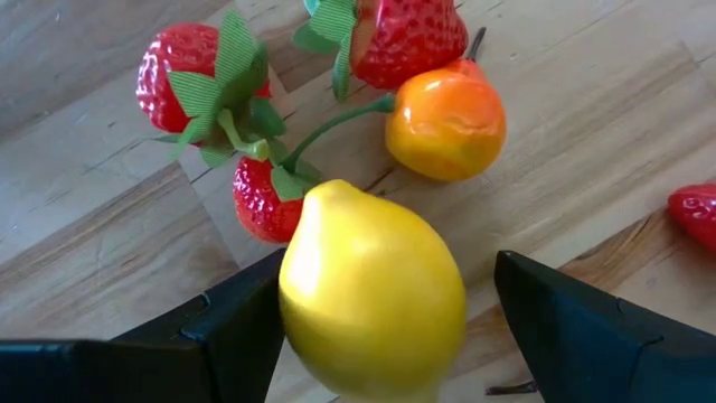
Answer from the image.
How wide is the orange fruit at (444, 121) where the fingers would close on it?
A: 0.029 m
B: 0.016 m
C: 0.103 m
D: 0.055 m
A: 0.029 m
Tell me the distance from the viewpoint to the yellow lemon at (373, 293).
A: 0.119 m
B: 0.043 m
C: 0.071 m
C: 0.071 m
